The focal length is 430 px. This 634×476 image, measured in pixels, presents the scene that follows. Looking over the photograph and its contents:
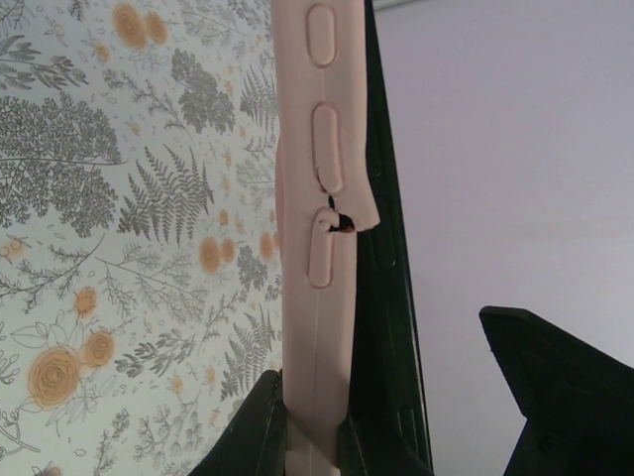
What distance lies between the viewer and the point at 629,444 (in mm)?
132

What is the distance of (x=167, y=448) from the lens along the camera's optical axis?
387mm

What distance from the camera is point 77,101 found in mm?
324

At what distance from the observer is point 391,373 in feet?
0.249

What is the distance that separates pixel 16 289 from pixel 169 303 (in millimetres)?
153

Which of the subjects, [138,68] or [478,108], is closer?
[138,68]

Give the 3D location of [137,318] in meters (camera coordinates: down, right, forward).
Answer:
(0.070, -0.156, 0.365)

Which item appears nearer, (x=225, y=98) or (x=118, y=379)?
(x=118, y=379)

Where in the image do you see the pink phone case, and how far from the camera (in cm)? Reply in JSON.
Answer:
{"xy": [318, 149], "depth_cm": 6.1}

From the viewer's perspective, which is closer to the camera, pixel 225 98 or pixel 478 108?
pixel 225 98

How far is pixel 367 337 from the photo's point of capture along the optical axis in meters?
0.075

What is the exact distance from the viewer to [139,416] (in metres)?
0.358

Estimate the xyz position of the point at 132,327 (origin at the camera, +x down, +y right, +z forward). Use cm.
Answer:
(7.6, -15.8, 35.9)

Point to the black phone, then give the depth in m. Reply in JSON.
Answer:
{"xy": [382, 258], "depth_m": 0.073}

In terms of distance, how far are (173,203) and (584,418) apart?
38.0 cm

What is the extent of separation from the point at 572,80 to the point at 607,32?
7.9 cm

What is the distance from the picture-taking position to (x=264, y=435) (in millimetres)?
63

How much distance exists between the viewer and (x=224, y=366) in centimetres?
48.9

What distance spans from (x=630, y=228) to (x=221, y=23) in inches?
26.33
